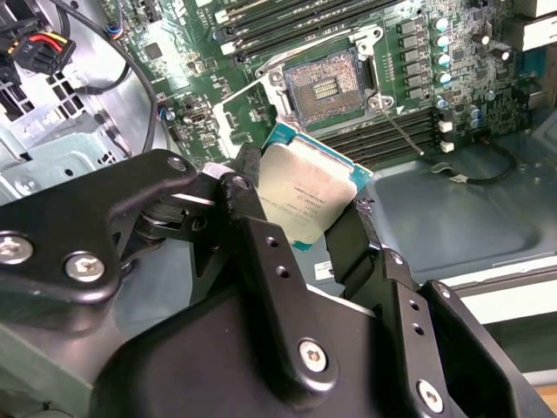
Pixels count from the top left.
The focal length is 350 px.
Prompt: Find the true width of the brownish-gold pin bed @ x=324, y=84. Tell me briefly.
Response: 56 millimeters, roughly.

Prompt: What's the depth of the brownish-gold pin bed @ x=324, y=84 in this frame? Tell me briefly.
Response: Roughly 281 millimeters.

